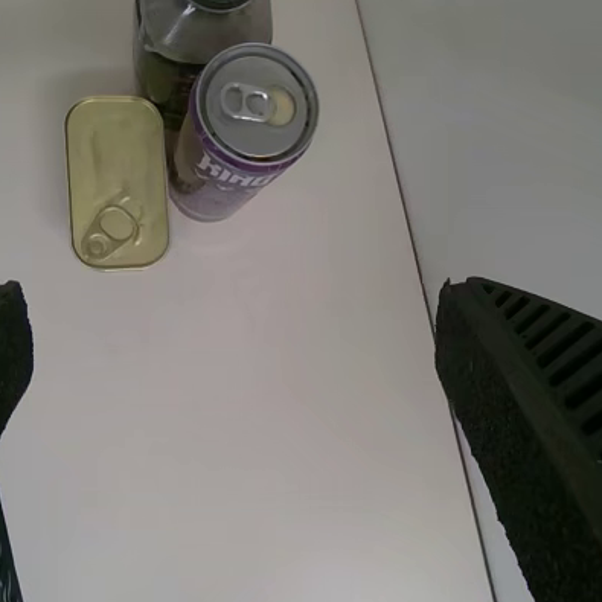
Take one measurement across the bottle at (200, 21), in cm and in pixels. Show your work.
Actual size ≈ 6.4 cm
Opposite edges: (136, 21), (270, 21)
Size in the image = 270 - 136 = 134 px
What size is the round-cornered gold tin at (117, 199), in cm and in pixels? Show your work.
Actual size ≈ 9.9 cm
Opposite edges: (112, 97), (121, 267)
Size in the image = sqrt((121 - 112)^2 + (267 - 97)^2) = 170 px
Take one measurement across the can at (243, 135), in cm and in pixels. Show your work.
Actual size ≈ 5.2 cm
Opposite edges: (187, 118), (301, 154)
Size in the image = sqrt((301 - 187)^2 + (154 - 118)^2) = 120 px
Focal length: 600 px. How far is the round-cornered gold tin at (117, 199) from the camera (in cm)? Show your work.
Depth = focal length * actual size / size in the image = 600 * 9.9 / 170 = 34.9 cm
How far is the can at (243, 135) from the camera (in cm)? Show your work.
Depth = focal length * actual size / size in the image = 600 * 5.2 / 120 = 26.0 cm
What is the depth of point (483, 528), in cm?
42.6
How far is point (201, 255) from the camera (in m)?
0.40
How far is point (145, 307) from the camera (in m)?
0.38
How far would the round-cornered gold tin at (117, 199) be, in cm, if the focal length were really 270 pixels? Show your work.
Depth = focal length * actual size / size in the image = 270 * 9.9 / 170 = 15.7 cm
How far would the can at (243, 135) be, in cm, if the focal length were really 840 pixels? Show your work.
Depth = focal length * actual size / size in the image = 840 * 5.2 / 120 = 36.4 cm
